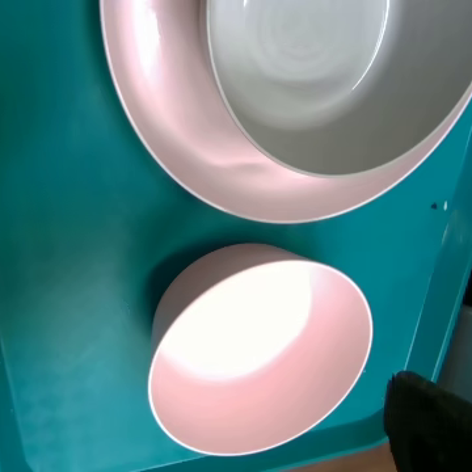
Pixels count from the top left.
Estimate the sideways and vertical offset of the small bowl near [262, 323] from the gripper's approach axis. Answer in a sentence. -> The in-plane displacement from the gripper axis to the small bowl near [262, 323] amounts to 49 mm to the right and 88 mm down.
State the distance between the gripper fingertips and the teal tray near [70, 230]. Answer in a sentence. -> The straight-line distance between the gripper tips and the teal tray is 130 mm.
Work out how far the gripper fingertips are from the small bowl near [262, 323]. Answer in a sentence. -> The straight-line distance between the gripper tips and the small bowl near [262, 323] is 171 mm.
